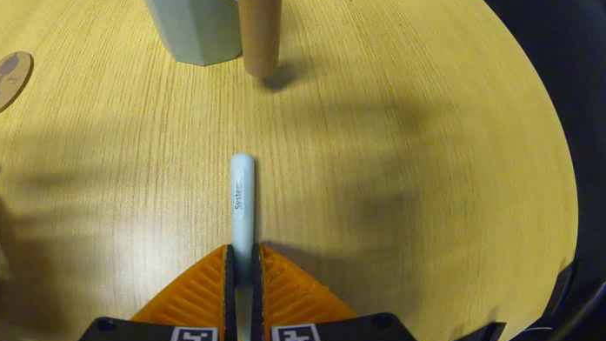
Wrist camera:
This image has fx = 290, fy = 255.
(1) depth from camera for the spot at pixel column 446, row 76
Solution: Estimated at 219 millimeters.
(2) What's the camera's distance to the spot at pixel column 429, row 47?
Solution: The spot at pixel column 429, row 47 sits about 228 millimeters away.
(3) Give the depth of the spot at pixel column 257, row 62 relative to the camera.
Solution: 151 millimeters from the camera.
(4) which of the spot at pixel column 90, row 50 and the spot at pixel column 268, row 322 does the camera see from farther away
Solution: I'd go with the spot at pixel column 90, row 50.
(5) Camera distance of the spot at pixel column 376, row 296?
Solution: It's about 158 millimeters away.
(6) From this vantage point, how far off is the spot at pixel column 336, row 292?
Solution: 154 millimeters.
